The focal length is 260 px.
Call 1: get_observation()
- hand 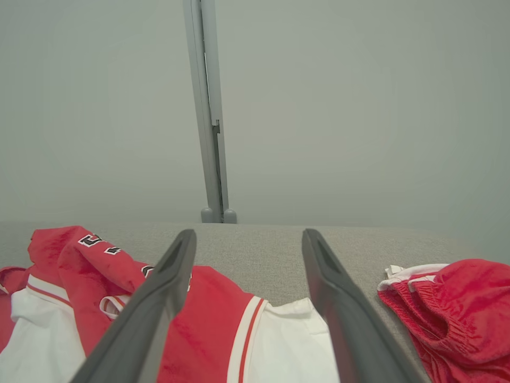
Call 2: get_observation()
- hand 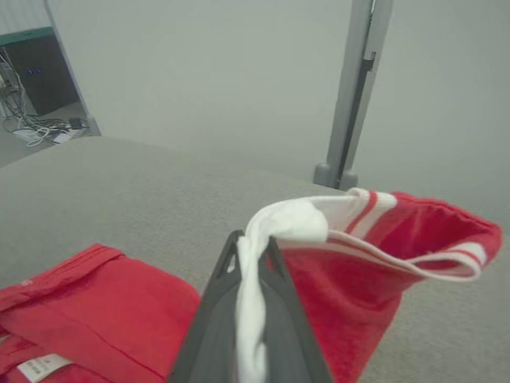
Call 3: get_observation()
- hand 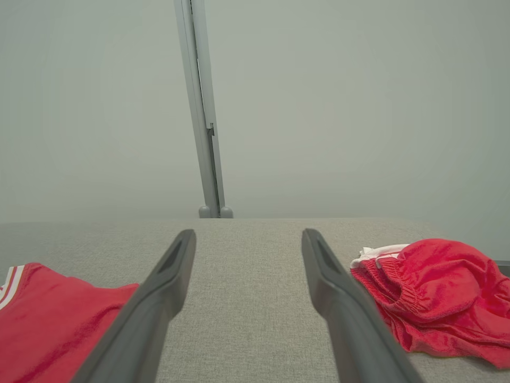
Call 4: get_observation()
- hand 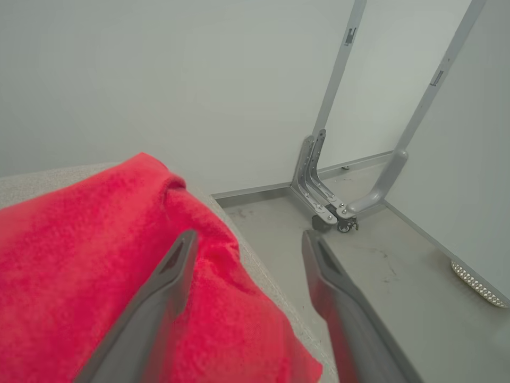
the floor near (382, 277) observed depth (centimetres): 67
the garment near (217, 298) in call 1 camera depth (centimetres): 27
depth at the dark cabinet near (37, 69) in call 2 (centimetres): 159
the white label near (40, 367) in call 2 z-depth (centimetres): 17
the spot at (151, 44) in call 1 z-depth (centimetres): 65
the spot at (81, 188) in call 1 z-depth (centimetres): 82
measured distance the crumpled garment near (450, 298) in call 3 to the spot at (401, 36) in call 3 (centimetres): 62
